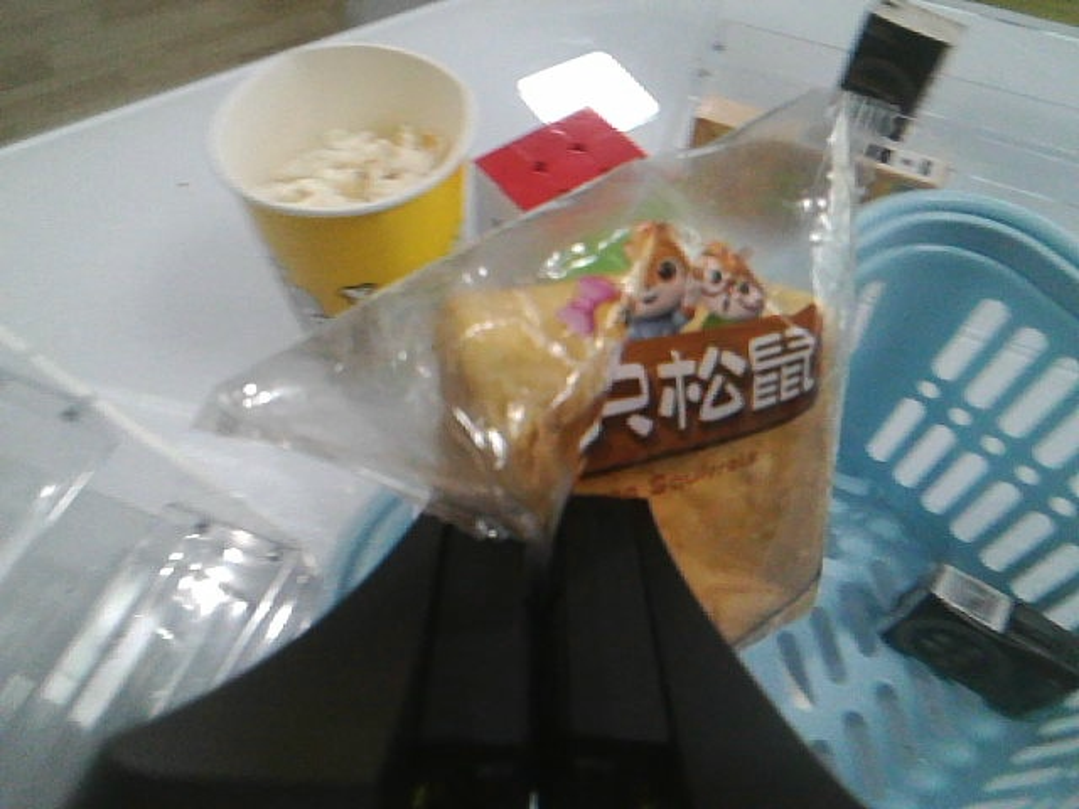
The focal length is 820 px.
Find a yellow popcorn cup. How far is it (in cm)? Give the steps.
Position in the image: (339, 253)
Endpoints: (251, 215), (471, 94)
Span in pixels = √((471 − 251)² + (215 − 94)²) = 251 px
True span ≈ 11.4 cm
Depth = focal length × true span ÷ span in pixels = 820 × 11.4 ÷ 251 = 37.2 cm
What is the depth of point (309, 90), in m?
0.402
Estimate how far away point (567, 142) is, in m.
0.499
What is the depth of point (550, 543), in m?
0.103
